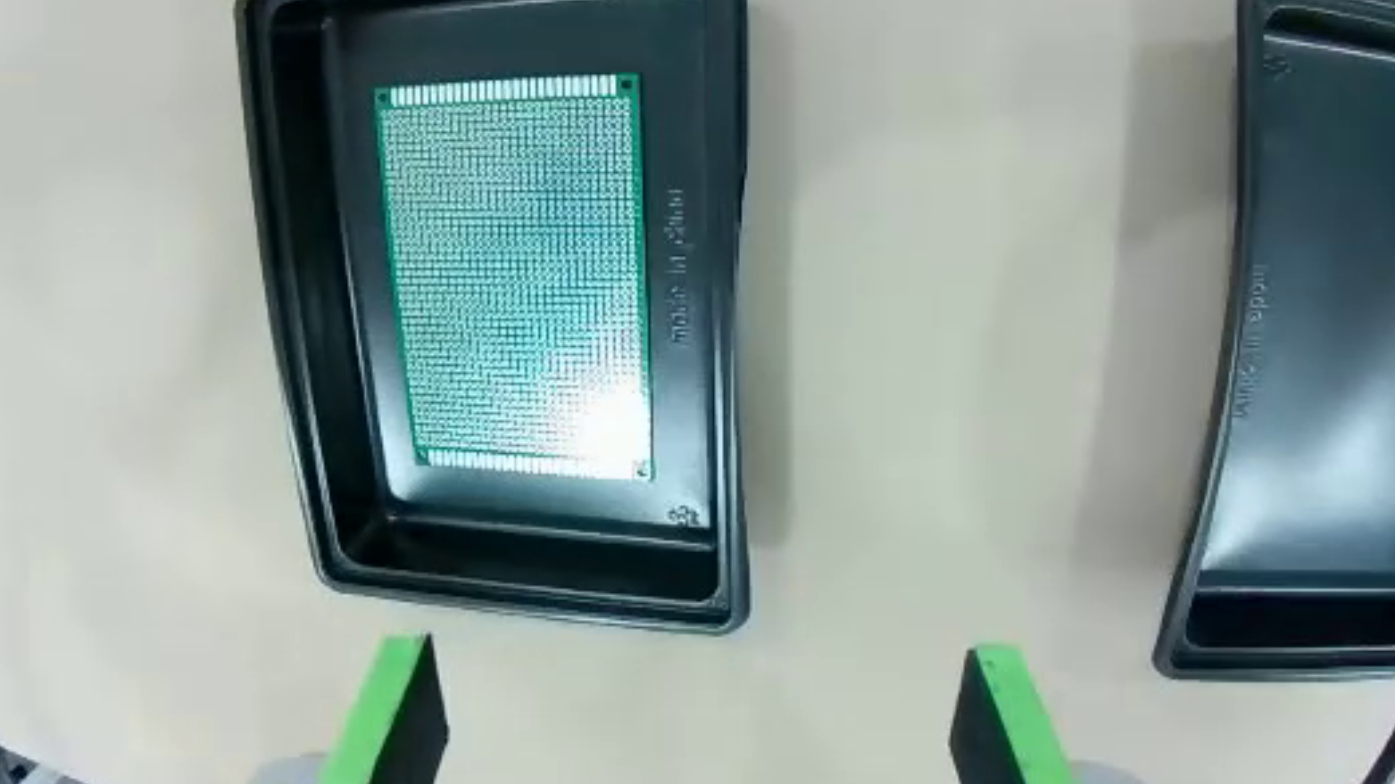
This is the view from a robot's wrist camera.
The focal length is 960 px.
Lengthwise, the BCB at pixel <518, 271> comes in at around five inches.
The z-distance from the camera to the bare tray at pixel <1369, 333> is nine inches.
